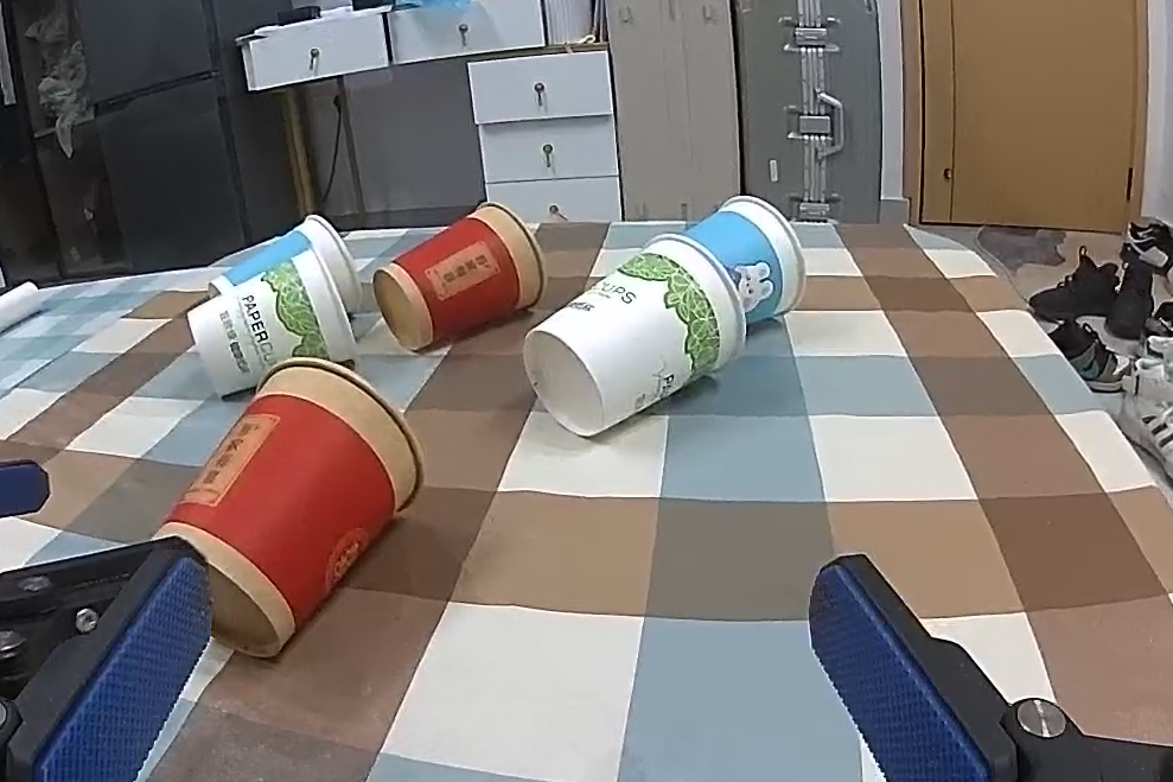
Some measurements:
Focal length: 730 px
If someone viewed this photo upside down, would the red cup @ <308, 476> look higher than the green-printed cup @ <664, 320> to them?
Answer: yes
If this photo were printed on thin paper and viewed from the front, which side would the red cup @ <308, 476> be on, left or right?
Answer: left
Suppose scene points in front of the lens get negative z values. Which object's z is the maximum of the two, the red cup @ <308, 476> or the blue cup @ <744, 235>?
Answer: the red cup
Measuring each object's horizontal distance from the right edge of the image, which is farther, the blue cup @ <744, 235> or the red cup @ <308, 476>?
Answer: the red cup
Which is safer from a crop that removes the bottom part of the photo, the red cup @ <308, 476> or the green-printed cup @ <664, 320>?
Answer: the green-printed cup
